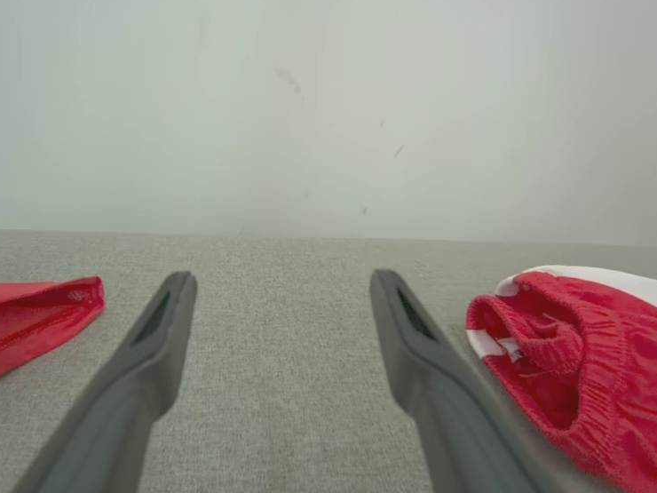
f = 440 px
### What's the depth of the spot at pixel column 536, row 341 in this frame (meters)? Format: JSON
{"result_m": 0.220}

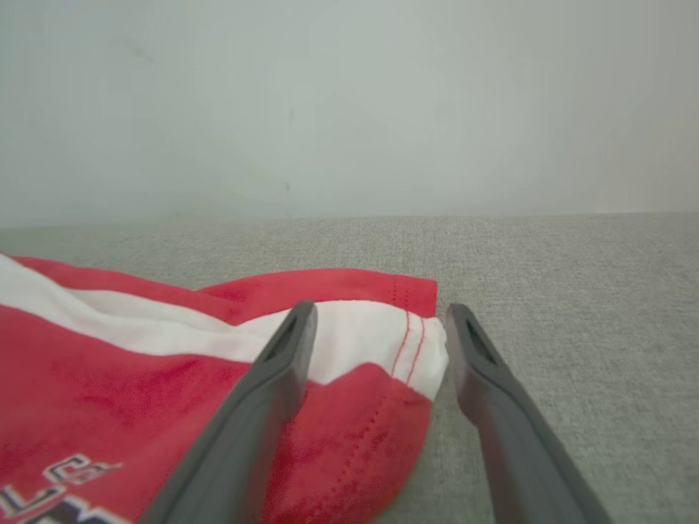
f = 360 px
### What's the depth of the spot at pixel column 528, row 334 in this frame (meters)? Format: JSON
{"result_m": 0.118}

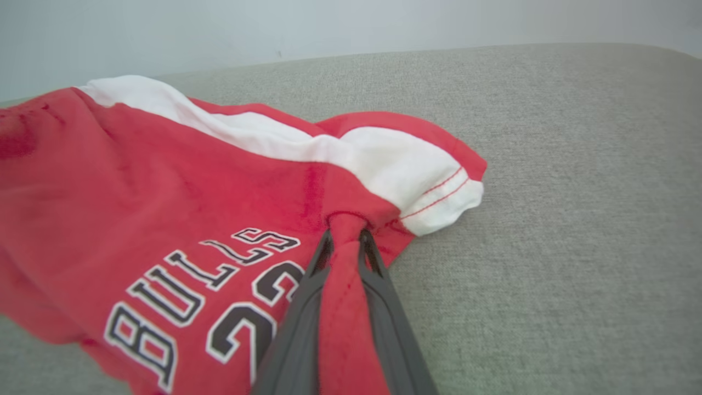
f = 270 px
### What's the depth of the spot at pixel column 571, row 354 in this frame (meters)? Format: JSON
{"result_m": 0.087}

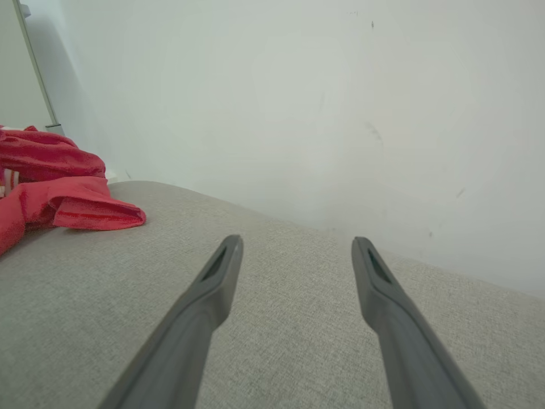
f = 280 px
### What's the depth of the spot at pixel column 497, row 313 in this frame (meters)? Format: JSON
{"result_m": 0.183}

